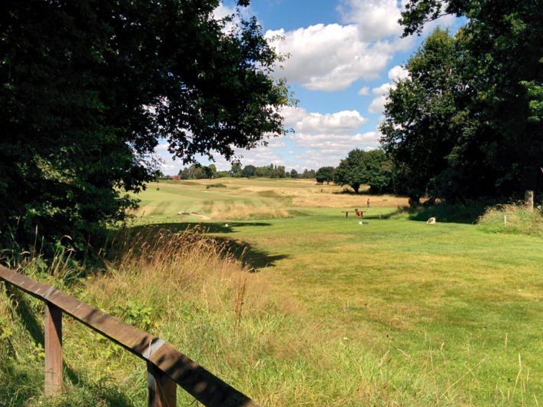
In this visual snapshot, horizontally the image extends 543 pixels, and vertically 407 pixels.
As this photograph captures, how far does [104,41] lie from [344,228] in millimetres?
17312

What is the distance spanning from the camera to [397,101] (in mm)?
33084

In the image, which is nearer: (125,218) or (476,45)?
(125,218)

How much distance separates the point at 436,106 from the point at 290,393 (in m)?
30.1

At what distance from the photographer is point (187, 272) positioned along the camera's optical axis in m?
6.78

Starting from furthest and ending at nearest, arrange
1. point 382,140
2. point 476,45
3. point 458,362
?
point 382,140 > point 476,45 > point 458,362

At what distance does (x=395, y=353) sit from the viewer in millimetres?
5434

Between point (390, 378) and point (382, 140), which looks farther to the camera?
point (382, 140)

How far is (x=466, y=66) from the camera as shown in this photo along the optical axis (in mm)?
23175

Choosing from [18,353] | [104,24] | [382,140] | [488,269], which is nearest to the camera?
[18,353]

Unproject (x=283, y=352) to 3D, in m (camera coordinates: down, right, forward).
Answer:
(1.54, 0.13, 4.37)

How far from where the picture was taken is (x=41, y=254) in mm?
5798

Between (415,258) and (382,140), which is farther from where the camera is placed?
(382,140)

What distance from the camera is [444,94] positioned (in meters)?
30.9

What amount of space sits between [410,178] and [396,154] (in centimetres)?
1055

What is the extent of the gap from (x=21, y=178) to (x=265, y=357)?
4457mm

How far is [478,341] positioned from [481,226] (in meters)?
15.3

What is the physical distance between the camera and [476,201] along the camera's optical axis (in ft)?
92.6

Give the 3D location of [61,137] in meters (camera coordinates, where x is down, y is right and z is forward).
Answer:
(-1.01, -3.24, 6.45)

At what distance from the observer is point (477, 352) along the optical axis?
18.0 ft

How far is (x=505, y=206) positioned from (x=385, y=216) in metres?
13.3

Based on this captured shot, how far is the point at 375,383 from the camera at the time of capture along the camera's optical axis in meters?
3.48

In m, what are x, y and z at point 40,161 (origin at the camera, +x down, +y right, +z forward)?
(-0.61, -3.34, 6.06)
